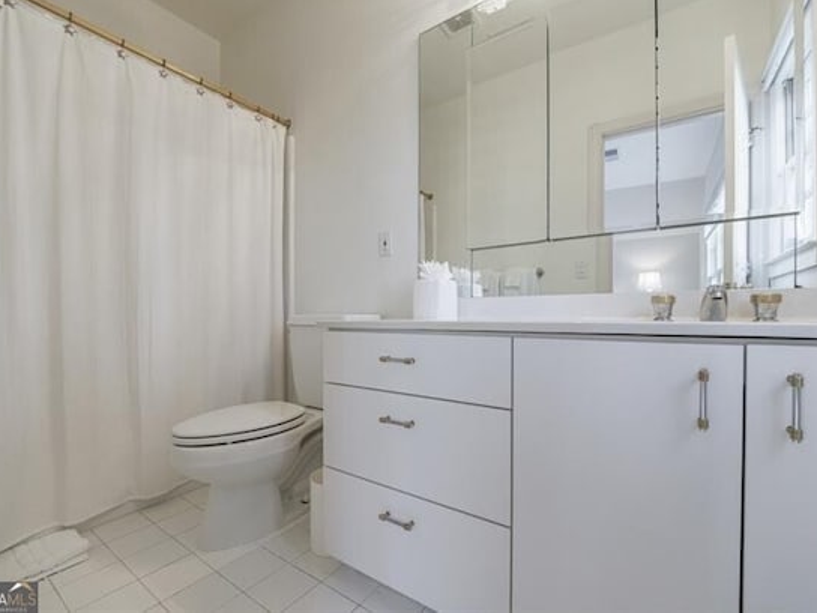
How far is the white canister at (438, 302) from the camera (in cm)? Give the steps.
Edges: (412, 300), (458, 300)
Physical size ~ 15.3 cm
Apparent size = 458 - 412 = 46 px
Focal length ~ 370 px
Depth = focal length * physical size / apparent size = 370 * 15.3 / 46 = 123.1 cm
